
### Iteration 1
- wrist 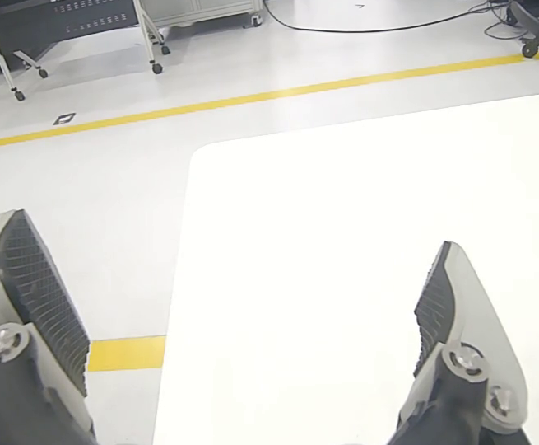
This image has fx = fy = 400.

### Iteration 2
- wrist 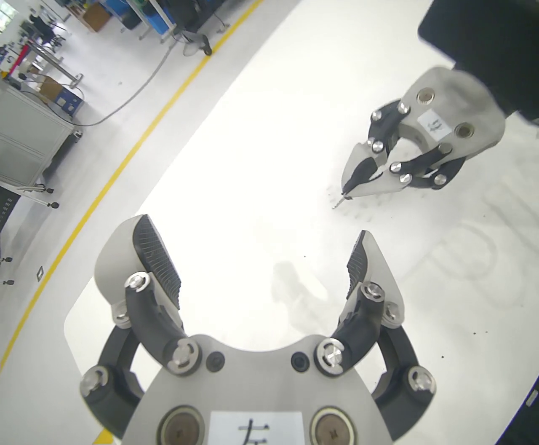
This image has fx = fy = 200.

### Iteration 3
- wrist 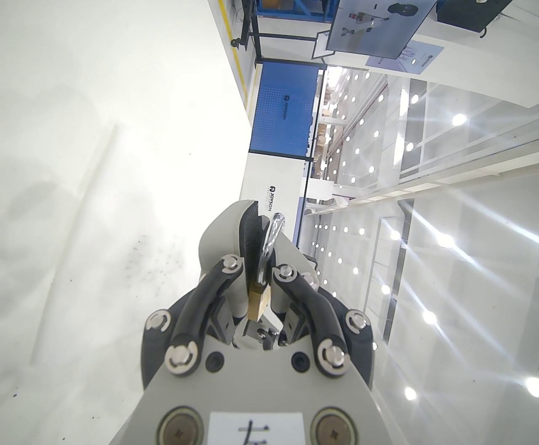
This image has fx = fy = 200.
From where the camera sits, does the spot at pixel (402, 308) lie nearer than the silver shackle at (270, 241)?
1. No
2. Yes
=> 1.
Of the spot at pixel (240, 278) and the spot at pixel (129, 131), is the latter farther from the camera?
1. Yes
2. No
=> 1.
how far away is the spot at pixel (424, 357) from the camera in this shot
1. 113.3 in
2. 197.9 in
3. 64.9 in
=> 1.
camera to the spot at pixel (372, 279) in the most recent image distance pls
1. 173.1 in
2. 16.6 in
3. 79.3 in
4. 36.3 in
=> 1.
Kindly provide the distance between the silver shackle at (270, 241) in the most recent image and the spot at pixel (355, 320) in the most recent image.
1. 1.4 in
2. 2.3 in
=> 2.
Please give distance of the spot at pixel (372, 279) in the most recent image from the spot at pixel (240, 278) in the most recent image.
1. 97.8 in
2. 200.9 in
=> 2.
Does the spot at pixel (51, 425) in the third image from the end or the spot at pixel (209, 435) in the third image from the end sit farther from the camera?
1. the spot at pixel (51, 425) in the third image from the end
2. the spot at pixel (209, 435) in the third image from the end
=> 2.
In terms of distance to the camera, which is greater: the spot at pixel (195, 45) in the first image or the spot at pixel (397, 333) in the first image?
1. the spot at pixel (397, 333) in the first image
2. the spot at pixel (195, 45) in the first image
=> 2.
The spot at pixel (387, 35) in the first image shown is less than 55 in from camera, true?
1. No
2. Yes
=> 1.
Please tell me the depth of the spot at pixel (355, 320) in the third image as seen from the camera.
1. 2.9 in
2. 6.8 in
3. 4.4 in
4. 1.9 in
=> 1.
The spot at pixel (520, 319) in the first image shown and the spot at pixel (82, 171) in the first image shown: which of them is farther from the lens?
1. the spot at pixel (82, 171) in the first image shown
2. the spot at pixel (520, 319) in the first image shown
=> 1.
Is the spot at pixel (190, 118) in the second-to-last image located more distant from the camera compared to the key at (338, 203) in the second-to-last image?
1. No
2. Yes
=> 2.
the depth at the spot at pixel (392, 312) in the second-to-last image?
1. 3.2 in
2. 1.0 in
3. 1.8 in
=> 1.
